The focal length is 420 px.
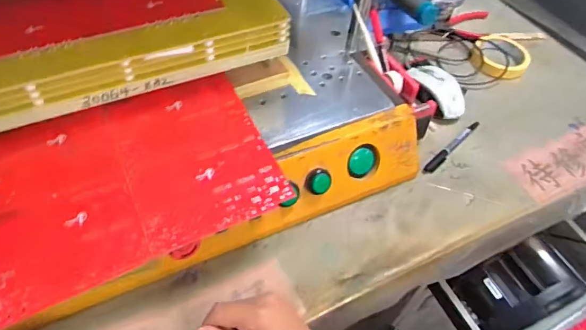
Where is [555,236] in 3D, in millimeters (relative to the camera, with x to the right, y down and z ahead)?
(458, 124, 745)

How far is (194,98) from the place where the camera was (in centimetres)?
50.4

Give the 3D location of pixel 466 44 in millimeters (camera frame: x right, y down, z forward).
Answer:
(316, -219, 769)

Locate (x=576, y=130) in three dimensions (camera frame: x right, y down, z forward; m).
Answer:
(0.434, -0.052, 0.651)

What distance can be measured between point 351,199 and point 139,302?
27.4 cm

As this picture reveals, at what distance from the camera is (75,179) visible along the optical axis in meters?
0.423

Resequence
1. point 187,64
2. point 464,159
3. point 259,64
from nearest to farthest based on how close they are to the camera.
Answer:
point 187,64 → point 259,64 → point 464,159

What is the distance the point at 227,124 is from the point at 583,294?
57.6cm

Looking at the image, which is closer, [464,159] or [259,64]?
[259,64]

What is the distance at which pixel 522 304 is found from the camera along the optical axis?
61.5 centimetres

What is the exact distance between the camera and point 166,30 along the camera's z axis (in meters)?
0.468

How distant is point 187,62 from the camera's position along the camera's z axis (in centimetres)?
47.5

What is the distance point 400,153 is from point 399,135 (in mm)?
26

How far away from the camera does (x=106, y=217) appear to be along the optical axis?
1.318 feet

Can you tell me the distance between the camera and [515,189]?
57.7cm

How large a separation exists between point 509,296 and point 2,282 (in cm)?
63.1

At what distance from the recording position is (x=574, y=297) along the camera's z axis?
2.063ft

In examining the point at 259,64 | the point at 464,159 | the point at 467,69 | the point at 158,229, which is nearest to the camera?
the point at 158,229

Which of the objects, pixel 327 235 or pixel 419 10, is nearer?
pixel 327 235

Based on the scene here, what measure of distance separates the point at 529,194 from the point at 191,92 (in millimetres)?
466

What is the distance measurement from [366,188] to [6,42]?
1.441 feet

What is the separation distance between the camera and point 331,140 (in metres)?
0.504

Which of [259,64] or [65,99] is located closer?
[65,99]
